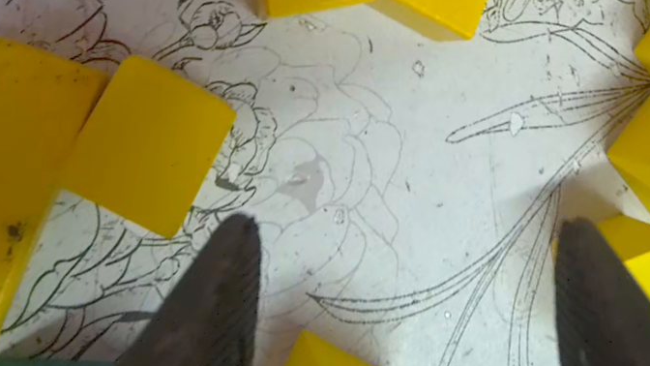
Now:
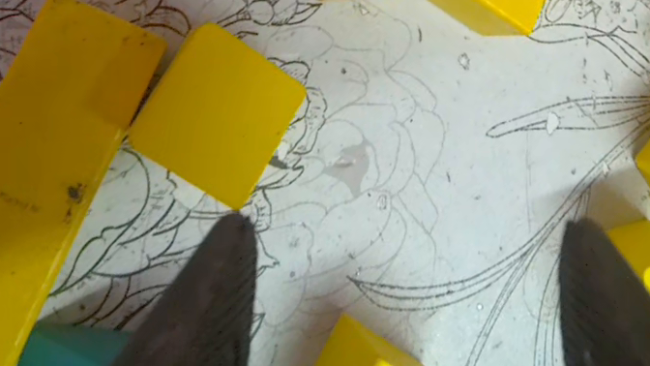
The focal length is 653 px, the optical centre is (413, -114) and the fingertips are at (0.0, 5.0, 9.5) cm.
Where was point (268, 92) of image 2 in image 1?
[196, 120]
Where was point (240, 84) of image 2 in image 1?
[167, 114]
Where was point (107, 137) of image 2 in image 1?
[47, 173]
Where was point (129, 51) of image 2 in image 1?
[62, 89]
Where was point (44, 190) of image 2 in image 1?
out of view
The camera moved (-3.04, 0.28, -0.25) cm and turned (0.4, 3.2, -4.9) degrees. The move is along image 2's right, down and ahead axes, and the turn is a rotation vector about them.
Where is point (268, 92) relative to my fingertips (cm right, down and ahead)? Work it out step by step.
Match in image 1: (196, 120)
Lens distortion: small
Without the rotation = (196, 120) rotated by (-0.4, -3.2, 4.9) degrees = (134, 109)
Parallax in x = 134 - 268 = -134 px
Pixels from centre = 134 - 413 = -279 px
Depth = (focal length * move right - pixels from centre * move ahead) / parallax = (653 * (-3.04) - (-279) * (-0.25)) / (-134) = (-1985.12 - 69.75) / (-134) = -2054.87 / (-134) = 15.3 cm
Right of the camera: about -3.4 cm
Down from the camera: about 4.5 cm
From the fingertips = (right, down, depth) - fingertips = (-3.4, 4.5, 15.3) - (0.0, 5.0, 9.5) = (-3.4, -0.5, 5.8) cm
Is that point where the fingertips would close? no
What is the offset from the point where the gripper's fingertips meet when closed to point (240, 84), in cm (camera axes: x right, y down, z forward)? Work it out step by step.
Match in image 1: (167, 114)
Lens distortion: small
Without the rotation = (167, 114) rotated by (-0.4, -3.2, 4.9) degrees = (104, 101)
Parallax in x = 104 - 240 = -136 px
Pixels from centre = 104 - 413 = -309 px
Depth = (focal length * move right - pixels from centre * move ahead) / parallax = (653 * (-3.04) - (-309) * (-0.25)) / (-136) = (-1985.12 - 77.25) / (-136) = -2062.37 / (-136) = 15.2 cm
Right of the camera: about -4.0 cm
Down from the camera: about 4.3 cm
From the fingertips = (right, down, depth) - fingertips = (-4.0, 4.3, 15.2) - (0.0, 5.0, 9.5) = (-4.0, -0.7, 5.7) cm
Is that point where the fingertips would close? no
